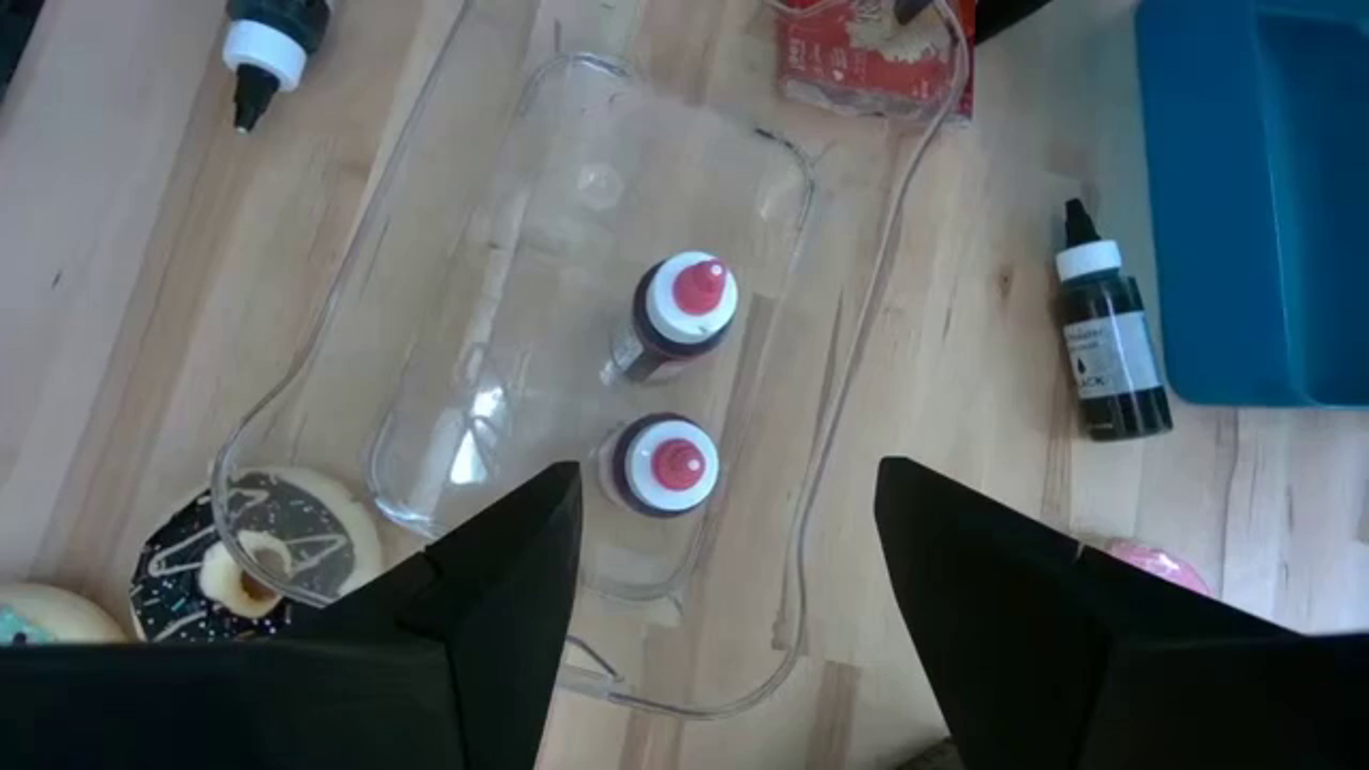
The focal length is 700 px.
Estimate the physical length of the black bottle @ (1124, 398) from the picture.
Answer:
11.9 cm.
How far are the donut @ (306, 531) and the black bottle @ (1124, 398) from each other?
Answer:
35.4 cm.
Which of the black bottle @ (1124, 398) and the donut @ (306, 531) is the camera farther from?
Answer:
The black bottle.
